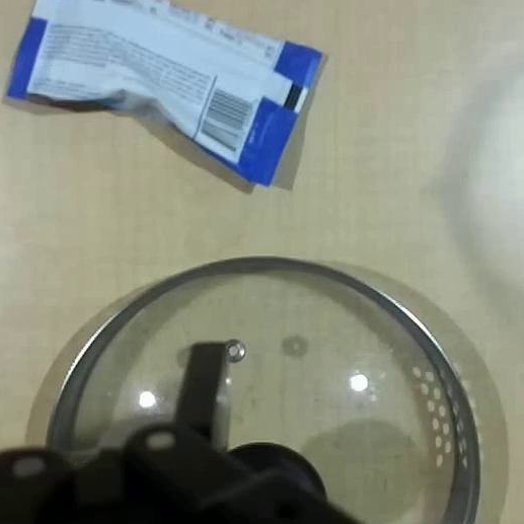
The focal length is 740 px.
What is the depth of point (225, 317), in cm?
37.8
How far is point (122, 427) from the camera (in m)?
0.380
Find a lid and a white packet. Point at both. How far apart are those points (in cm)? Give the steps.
Lid: at (300, 390), depth ≈ 38.0 cm
White packet: at (148, 61), depth ≈ 35.0 cm
Difference across the image ≈ 17.4 cm
Depth difference = 38.0 − 35.0 = 3.0 cm
Straight-line distance = √(difference across the image² + depth difference²) = √(17.4² + 3.0²) = 17.7 cm
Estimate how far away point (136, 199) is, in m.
0.374
